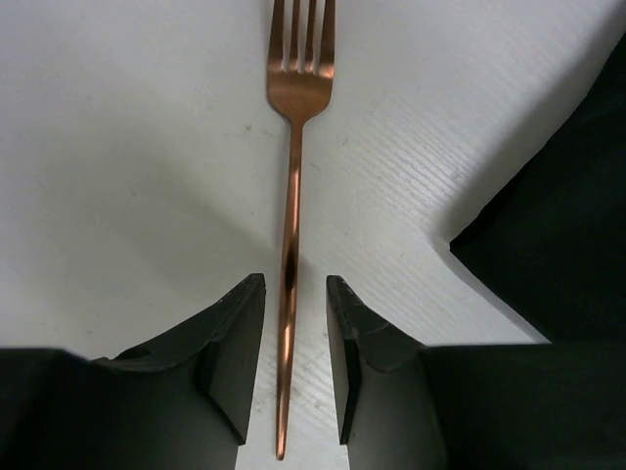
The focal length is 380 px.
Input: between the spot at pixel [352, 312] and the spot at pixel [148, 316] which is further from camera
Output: Of the spot at pixel [352, 312] and the spot at pixel [148, 316], the one with the larger depth is the spot at pixel [148, 316].
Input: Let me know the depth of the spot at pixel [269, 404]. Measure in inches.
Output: The distance between the lens and the spot at pixel [269, 404] is 6.8 inches.
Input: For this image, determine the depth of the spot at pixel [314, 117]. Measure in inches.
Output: The spot at pixel [314, 117] appears at a camera distance of 6.0 inches.
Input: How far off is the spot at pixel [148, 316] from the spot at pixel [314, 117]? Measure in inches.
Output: Measured point to point, the spot at pixel [314, 117] and the spot at pixel [148, 316] are 4.3 inches apart.
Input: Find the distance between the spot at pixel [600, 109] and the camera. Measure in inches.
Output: Along the camera's viewing axis, the spot at pixel [600, 109] is 5.8 inches out.
